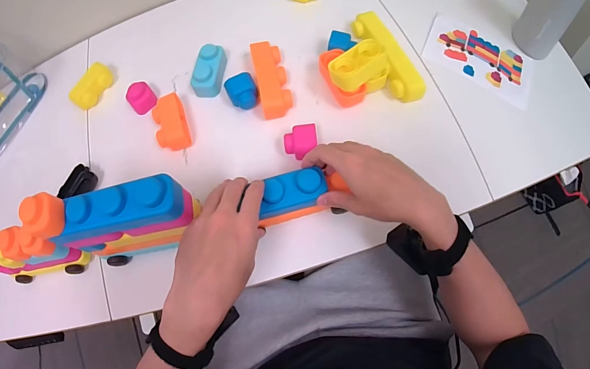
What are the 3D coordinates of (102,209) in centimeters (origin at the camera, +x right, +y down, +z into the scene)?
(-19.5, 2.3, 31.7)

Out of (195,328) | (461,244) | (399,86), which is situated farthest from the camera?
(399,86)

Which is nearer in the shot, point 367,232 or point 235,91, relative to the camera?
point 367,232

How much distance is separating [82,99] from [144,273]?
13.05 inches

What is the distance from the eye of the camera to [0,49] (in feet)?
1.378

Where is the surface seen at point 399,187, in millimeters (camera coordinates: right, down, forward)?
(105, 2, 342)

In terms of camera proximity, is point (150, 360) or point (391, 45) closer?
point (150, 360)

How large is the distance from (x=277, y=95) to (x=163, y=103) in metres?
0.175

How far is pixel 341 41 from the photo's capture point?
528 mm

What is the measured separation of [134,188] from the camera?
1.053 feet

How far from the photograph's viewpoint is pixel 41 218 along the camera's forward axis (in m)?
0.286

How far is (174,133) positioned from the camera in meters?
0.489

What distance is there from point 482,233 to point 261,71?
105.6 centimetres

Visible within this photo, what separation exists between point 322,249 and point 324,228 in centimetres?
2.9

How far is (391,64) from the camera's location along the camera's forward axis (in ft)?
1.670

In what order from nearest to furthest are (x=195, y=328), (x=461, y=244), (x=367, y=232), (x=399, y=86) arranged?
(x=195, y=328) < (x=461, y=244) < (x=367, y=232) < (x=399, y=86)

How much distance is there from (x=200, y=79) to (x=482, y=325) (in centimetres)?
52.1

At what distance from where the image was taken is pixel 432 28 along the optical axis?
58.1cm

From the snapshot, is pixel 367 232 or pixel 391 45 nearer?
pixel 367 232

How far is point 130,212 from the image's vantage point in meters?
0.318

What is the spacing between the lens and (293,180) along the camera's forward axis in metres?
0.418

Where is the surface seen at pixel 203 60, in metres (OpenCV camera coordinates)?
(-0.143, -0.203, 0.528)

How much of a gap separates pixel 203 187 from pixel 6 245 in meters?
0.298
